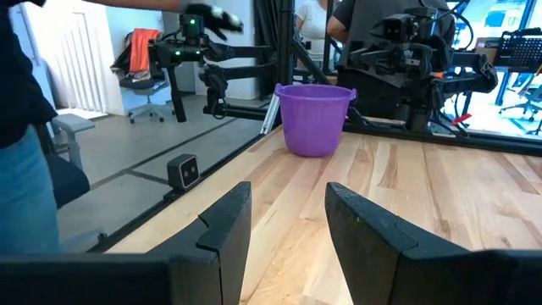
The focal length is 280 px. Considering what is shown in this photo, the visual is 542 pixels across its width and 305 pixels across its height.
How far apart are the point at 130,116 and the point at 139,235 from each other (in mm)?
4551

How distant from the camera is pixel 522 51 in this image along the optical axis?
2.988 metres

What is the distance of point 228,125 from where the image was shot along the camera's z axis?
398.3 centimetres

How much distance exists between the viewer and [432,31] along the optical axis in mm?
568

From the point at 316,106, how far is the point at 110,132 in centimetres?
386.3

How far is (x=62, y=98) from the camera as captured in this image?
454.5cm

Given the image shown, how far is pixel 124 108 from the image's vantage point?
14.825ft

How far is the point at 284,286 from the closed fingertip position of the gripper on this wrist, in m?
0.205

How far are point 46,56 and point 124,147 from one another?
103.71 inches

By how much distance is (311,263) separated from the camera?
30.7 centimetres

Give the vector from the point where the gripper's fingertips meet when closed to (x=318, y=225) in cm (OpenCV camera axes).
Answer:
(5.4, 7.9, 25.7)

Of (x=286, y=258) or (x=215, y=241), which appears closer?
(x=215, y=241)

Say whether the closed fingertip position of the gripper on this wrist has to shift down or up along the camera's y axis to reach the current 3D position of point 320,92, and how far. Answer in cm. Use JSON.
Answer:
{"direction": "up", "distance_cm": 15.9}

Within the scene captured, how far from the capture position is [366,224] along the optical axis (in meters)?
0.071

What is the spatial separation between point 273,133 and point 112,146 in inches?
122.33

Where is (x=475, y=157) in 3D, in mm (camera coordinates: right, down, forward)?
(442, 11, 586)

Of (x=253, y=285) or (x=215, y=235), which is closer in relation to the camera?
(x=215, y=235)

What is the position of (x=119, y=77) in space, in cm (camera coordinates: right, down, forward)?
(-242.6, -120.4, 440.7)

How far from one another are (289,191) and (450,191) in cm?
26.7

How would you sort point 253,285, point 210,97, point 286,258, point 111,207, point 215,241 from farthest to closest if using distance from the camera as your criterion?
point 111,207, point 210,97, point 286,258, point 253,285, point 215,241

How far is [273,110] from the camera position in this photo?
776 millimetres

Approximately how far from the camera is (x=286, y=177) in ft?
1.613

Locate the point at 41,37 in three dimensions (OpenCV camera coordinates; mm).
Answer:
(-3539, -1774, 4221)

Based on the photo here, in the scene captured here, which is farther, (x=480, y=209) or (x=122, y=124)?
(x=122, y=124)

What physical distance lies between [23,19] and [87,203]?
3.676 m

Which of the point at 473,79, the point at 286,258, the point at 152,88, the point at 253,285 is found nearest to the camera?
the point at 253,285

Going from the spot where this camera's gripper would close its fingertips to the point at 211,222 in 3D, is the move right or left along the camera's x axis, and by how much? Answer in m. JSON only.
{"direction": "left", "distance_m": 0.026}
